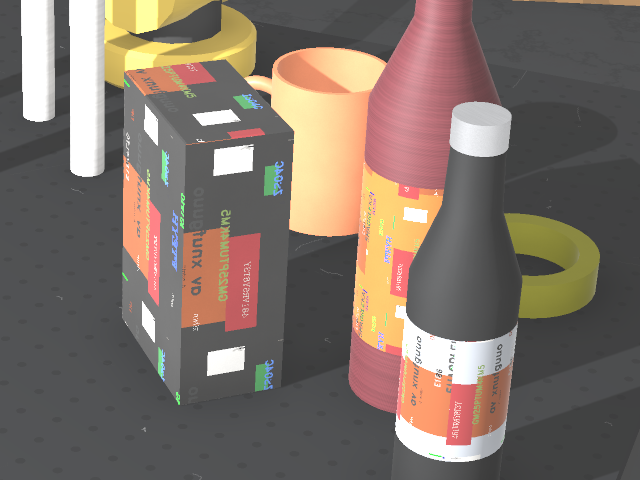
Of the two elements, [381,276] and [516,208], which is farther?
[516,208]

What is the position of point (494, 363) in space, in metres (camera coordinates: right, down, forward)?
(0.092, 0.065, 1.026)

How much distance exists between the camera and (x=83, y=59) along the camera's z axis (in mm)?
1378

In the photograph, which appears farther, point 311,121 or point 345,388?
point 311,121

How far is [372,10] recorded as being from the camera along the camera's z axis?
13.272 feet

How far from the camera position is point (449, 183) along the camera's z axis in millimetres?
997

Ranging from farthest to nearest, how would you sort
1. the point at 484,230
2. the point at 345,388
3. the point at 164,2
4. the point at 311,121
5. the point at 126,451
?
the point at 164,2
the point at 311,121
the point at 345,388
the point at 126,451
the point at 484,230

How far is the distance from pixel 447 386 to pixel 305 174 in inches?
13.54

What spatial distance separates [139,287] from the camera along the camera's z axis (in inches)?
47.11

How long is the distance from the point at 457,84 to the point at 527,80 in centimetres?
56.2

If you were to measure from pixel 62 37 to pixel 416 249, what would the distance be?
2.079 feet

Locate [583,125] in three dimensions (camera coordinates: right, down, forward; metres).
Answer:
(0.209, -0.091, 1.550)

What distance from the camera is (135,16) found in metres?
1.539

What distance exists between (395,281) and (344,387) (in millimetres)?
94

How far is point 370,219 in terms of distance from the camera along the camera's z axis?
1121 millimetres

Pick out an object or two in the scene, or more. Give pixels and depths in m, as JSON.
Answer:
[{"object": "box", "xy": [205, 228], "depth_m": 1.106}, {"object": "mug", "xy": [324, 132], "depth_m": 1.321}]

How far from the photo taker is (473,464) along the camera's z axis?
105.2cm

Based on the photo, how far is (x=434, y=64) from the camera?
3.515 ft
